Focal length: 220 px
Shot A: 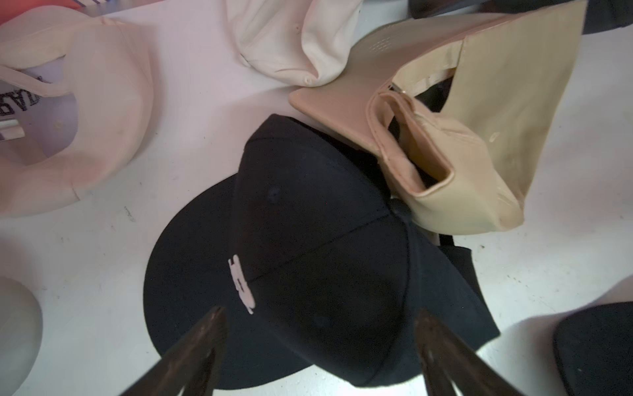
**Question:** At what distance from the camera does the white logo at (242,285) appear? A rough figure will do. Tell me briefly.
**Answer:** Roughly 12 cm.

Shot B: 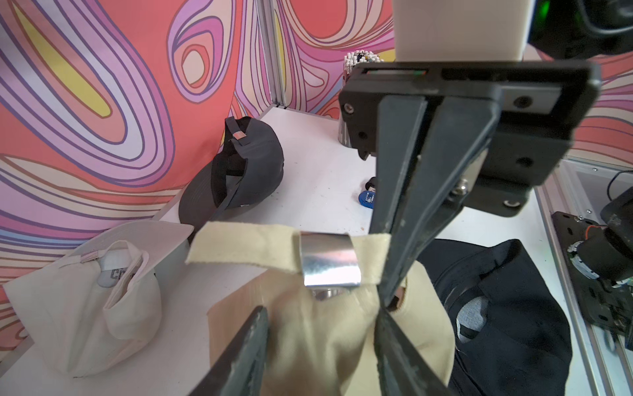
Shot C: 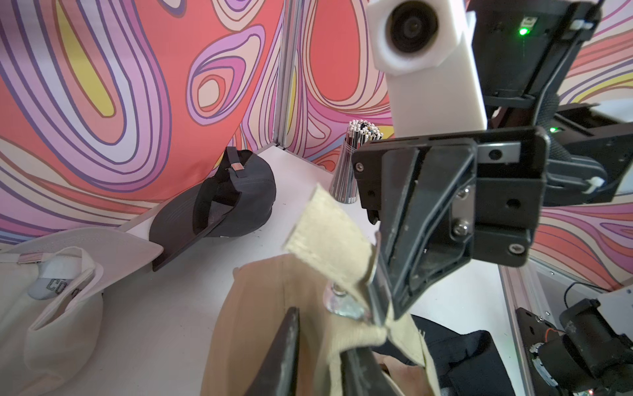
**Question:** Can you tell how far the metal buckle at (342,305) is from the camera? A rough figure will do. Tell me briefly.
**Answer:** Roughly 8 cm.

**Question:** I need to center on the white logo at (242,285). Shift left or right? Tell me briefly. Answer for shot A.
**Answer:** Left, I think.

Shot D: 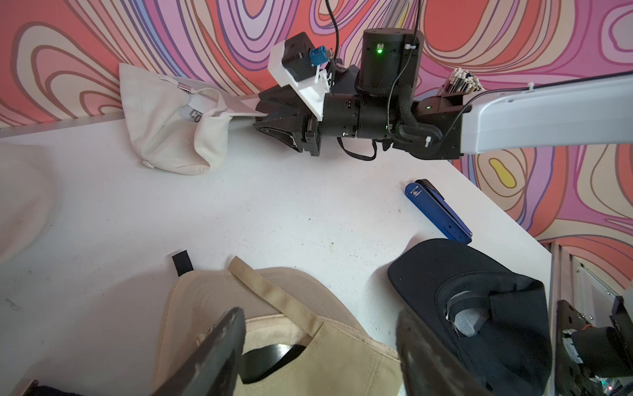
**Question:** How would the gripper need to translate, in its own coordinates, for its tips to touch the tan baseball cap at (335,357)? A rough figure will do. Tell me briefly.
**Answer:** About 2 cm right, 14 cm down and 6 cm forward.

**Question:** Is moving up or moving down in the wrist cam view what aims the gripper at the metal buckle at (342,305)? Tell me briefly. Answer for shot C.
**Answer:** Move up in the image.

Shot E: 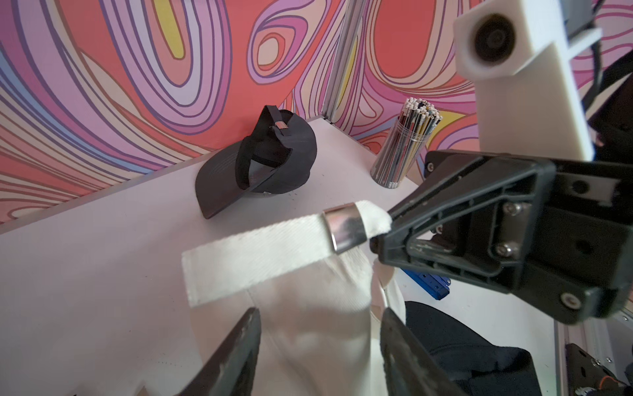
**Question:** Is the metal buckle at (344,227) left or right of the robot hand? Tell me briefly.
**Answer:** Confirmed: right.

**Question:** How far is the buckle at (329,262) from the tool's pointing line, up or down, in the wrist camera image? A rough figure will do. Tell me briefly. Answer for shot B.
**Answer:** Offset is 3 cm up.

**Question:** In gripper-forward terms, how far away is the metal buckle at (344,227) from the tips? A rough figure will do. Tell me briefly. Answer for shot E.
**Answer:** Close to 2 cm.

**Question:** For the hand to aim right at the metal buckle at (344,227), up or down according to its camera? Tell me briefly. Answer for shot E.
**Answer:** Camera frame says up.

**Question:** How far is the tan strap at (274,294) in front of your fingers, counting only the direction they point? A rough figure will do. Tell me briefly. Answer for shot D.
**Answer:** Around 11 cm forward.

